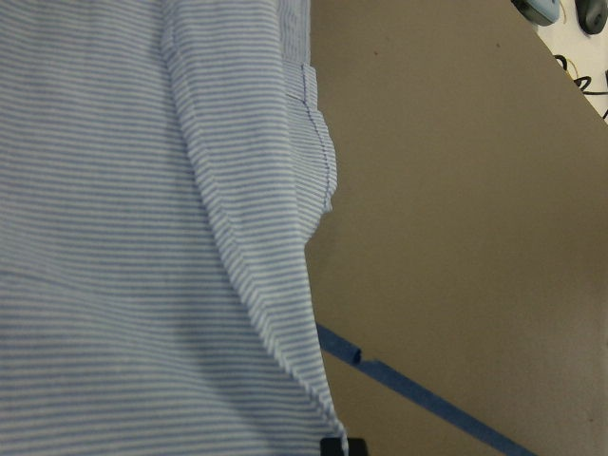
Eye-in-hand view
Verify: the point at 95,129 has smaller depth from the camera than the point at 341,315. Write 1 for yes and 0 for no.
1

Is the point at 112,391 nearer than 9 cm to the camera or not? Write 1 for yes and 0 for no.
0

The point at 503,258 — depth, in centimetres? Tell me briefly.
Around 32.5 cm.

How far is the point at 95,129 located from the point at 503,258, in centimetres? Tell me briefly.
28.2 cm or so.

